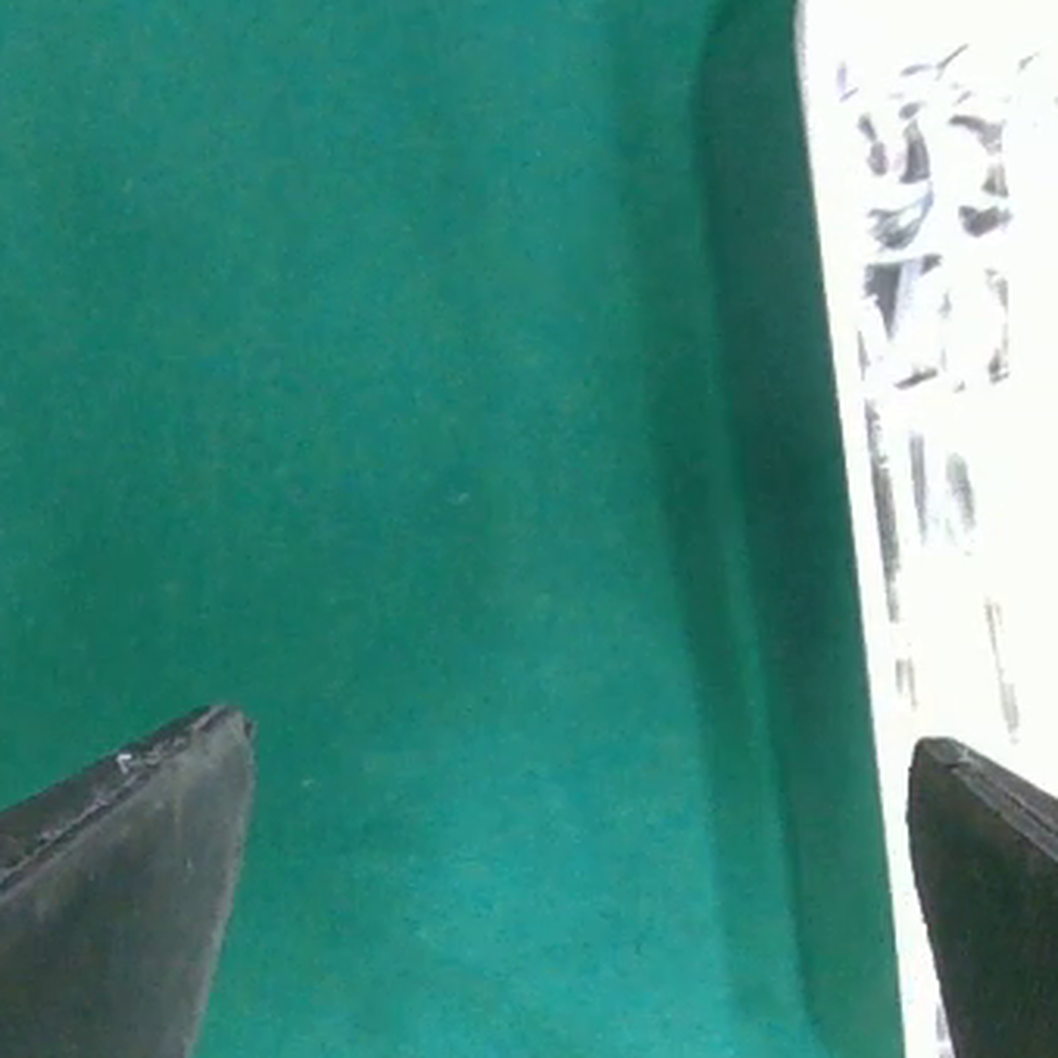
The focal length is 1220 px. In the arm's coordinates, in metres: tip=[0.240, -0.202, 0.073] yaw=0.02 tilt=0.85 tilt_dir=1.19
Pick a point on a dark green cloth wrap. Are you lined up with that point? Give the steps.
Dark green cloth wrap: at (185, 310)
Spot straight below the gripper: (425, 673)
Offset right in the picture: about -0.038 m
Offset up in the picture: about 0.057 m
Picture right, in the arm's axes = (cos(yaw), sin(yaw)) = (cos(0.02), sin(0.02)) = (1.000, 0.020)
Picture up, in the arm's axes = (-sin(yaw), cos(yaw)) = (-0.020, 1.000)
Move = offset right * picture right + offset up * picture up = -0.038 * (1.000, 0.020) + 0.057 * (-0.020, 1.000) = (-0.039, 0.056) m
Goal = tip + move = (0.240, -0.202) + (-0.039, 0.056) = (0.201, -0.146) m
Length of the move = sqrt((-0.039)^2 + 0.056^2) = 0.068 m
Lined up (within 0.02 m)? 0.068 >= 0.02, so no
